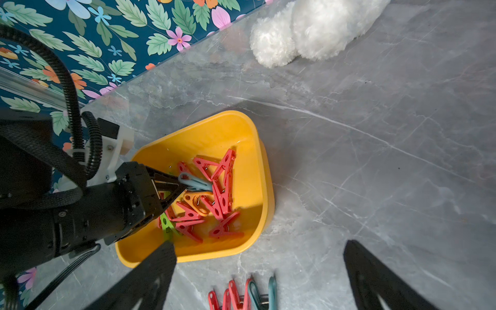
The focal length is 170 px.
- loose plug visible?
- No.
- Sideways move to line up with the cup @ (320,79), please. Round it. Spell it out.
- Not found.
